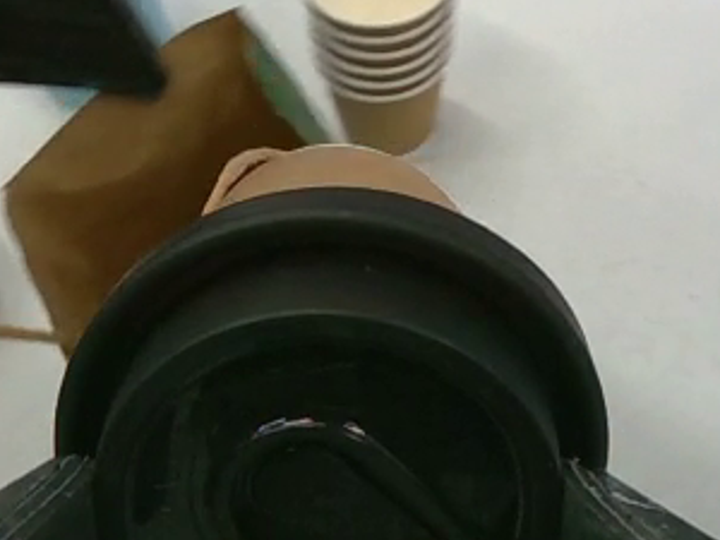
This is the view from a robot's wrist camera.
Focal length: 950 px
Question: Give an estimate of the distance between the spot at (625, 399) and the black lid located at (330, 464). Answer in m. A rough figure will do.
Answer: Approximately 0.47 m

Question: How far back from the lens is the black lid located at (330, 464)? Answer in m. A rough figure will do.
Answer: Approximately 0.14 m

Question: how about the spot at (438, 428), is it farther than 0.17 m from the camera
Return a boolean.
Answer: False

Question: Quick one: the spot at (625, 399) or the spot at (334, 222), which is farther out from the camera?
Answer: The spot at (625, 399)

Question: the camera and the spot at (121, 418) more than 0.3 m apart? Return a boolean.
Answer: False

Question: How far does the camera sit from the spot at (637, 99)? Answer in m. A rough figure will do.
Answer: Approximately 0.66 m

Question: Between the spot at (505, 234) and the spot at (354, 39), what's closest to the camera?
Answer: The spot at (354, 39)

